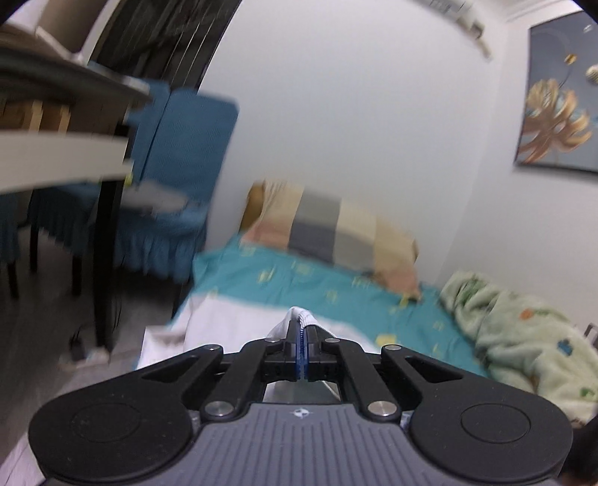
**Question:** What's the distance from my viewpoint to the teal bedsheet at <336, 288>? A rough figure will do.
**Answer:** Measured from the camera, the teal bedsheet at <336, 288> is 820 millimetres away.

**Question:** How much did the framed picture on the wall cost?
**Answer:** I can't tell its price from a photo.

**Question:** Of the two, the blue covered chair at <179, 180> and the pale green blanket at <523, 337>, which is closest to the camera?
**Answer:** For the blue covered chair at <179, 180> versus the pale green blanket at <523, 337>, closer to the camera is the pale green blanket.

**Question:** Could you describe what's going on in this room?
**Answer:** A black gripper is in the foreground, apparently holding some pale cloth in front of a bed with teal bedding and a checked pillow. Chairs with blue covers stand by a table on the left, and a pale patterned blanket lies bunched up on the right. The walls are white, with a framed flower-like picture hanging on the right.

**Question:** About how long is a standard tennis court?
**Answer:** A standard tennis court is about 23.8 metres (78 feet) long.

**Question:** Estimate the distance from the camera to the point at <542, 280>. A rough figure will do.
**Answer:** Looking through the camera, the point at <542, 280> is about 792 millimetres away.

**Question:** More than 200 millimetres between the camera and the point at <239, 322>? Yes or no?
**Answer:** yes

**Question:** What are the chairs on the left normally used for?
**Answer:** They're normally used for sitting on, often at a table.

